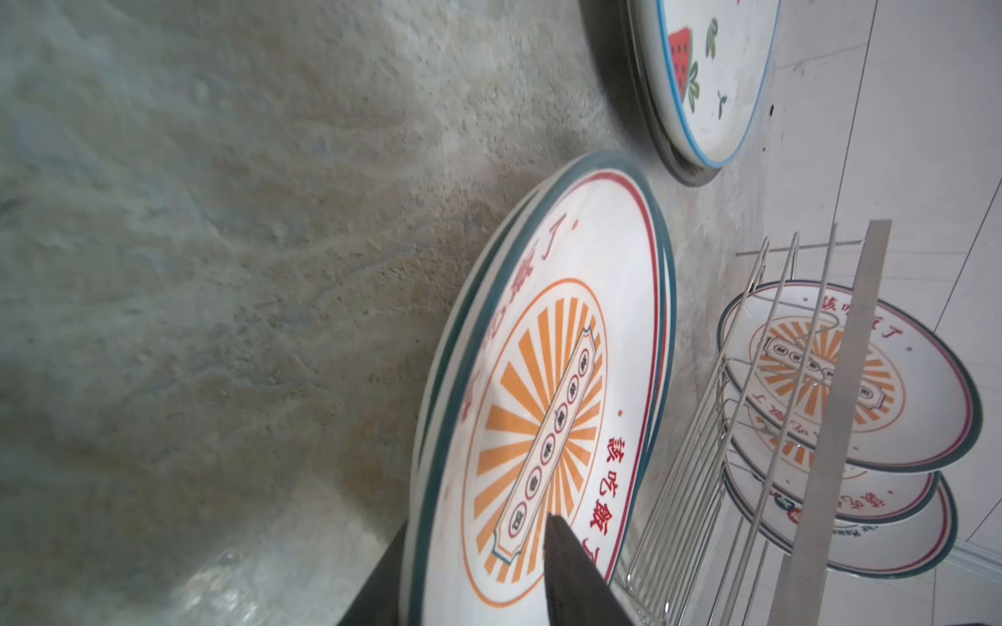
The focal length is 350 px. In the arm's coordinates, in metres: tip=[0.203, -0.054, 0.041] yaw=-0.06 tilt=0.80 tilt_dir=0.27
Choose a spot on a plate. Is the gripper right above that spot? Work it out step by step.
Plate: at (895, 420)
Spot straight below the gripper: (403, 471)
Error right in the image ≈ 0.363 m
Error up in the image ≈ -0.056 m (as if seen from straight overhead; perspective puts the point's pixel above the landing spot)
Image right, in the arm's axes = (cos(yaw), sin(yaw)) = (cos(-0.06), sin(-0.06)) = (0.998, -0.060)
Image up, in the arm's axes = (-sin(yaw), cos(yaw)) = (0.060, 0.998)
Move = error right × image right + error up × image up = 0.363 × (0.998, -0.060) + (-0.056) × (0.060, 0.998) = (0.359, -0.078) m
New position = tip + move = (0.203, -0.054) + (0.359, -0.078) = (0.562, -0.132) m
Distance to move = √(0.359² + (-0.078)²) = 0.367 m
Lined up (within 0.02 m)? 0.367 ≥ 0.02, so no
